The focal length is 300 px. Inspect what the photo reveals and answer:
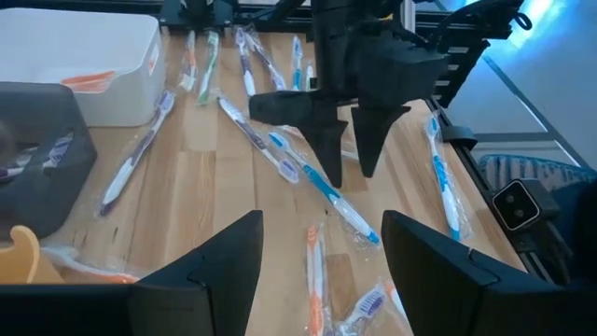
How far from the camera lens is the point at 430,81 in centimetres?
22.2

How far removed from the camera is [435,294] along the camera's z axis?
0.073 metres

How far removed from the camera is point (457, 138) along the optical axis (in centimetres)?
41.6

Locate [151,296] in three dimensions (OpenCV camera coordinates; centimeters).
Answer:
(-1.9, 1.6, 3.7)

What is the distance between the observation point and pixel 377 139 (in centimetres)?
29.9

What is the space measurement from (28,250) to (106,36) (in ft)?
1.029

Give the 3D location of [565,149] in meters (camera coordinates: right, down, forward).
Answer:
(1.554, -0.123, 1.749)

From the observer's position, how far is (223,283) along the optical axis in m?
0.063

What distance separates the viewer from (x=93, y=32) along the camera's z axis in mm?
403

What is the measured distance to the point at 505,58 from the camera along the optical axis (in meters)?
2.355

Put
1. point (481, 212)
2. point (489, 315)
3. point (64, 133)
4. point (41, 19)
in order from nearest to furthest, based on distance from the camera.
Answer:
point (489, 315) < point (64, 133) < point (481, 212) < point (41, 19)

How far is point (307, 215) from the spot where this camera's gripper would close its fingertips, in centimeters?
22.0

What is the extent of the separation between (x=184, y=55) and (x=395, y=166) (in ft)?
1.221

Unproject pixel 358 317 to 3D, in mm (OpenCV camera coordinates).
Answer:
(50, 127, 260)

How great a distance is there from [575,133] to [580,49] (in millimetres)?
1260

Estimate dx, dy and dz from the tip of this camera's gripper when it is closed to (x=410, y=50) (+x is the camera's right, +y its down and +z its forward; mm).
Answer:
(72, -108, 113)

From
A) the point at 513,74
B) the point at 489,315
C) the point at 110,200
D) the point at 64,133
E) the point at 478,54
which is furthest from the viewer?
the point at 513,74

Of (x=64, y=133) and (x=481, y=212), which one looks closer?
(x=64, y=133)

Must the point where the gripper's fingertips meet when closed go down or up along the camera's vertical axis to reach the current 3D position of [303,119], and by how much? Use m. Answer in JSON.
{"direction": "up", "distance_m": 0.059}

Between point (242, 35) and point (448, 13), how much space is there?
0.443m

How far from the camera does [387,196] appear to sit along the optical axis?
13.92 inches

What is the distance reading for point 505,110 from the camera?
193.5 centimetres

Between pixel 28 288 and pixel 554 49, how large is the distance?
136.66 inches

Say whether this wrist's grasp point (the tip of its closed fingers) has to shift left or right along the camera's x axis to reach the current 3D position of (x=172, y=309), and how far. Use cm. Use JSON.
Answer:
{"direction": "left", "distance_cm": 2.8}

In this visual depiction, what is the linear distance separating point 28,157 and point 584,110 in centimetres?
280.4

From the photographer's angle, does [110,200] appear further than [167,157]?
No
